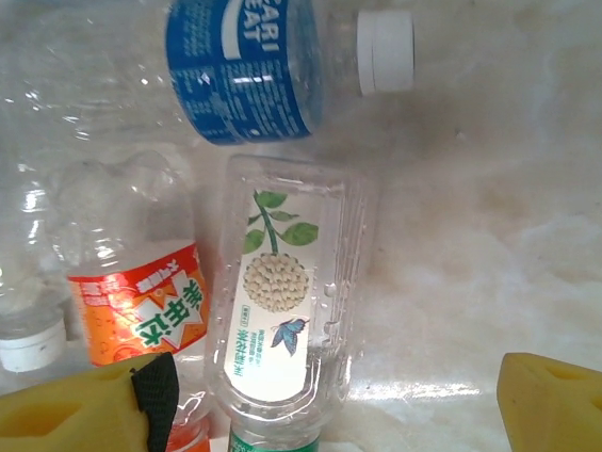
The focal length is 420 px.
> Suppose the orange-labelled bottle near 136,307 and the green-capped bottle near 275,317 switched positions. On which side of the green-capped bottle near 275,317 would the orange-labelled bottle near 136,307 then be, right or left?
right
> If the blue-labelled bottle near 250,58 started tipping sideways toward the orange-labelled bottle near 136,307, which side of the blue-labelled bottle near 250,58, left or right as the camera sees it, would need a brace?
left
